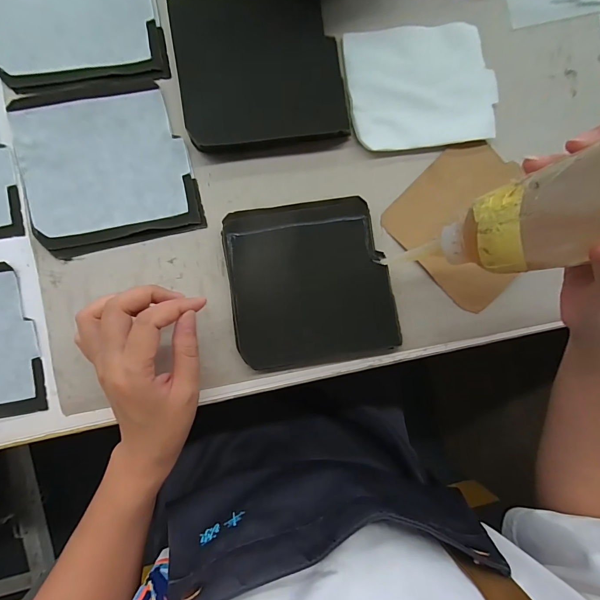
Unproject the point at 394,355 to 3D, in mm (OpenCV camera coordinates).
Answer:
(84, 51, 315)

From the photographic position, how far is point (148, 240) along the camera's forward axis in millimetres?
300

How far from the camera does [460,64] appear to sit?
0.332 m

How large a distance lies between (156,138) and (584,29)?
410 mm

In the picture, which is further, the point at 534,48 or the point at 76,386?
the point at 534,48

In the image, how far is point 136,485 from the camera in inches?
9.90

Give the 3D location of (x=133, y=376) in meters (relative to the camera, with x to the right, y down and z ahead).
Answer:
(-0.111, 0.051, 0.223)

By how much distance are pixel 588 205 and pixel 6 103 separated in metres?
0.418

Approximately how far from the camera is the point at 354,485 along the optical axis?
0.274 meters

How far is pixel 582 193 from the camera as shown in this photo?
0.183m

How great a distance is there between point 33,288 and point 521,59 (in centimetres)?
48.4

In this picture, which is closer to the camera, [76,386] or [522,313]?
[76,386]

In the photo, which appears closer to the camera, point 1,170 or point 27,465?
point 1,170

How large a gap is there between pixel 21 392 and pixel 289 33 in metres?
0.378

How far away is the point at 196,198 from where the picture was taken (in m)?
0.305

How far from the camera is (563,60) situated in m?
0.349

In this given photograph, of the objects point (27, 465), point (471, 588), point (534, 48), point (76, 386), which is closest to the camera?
point (471, 588)

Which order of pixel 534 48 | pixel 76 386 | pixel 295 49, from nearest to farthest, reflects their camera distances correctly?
pixel 76 386 → pixel 295 49 → pixel 534 48

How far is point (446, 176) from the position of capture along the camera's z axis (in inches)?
12.91

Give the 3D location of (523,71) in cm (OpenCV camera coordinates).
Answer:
(20.6, -21.0, 34.2)

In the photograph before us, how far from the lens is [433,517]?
0.866ft

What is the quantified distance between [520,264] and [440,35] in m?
0.245

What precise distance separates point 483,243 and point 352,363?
0.146m
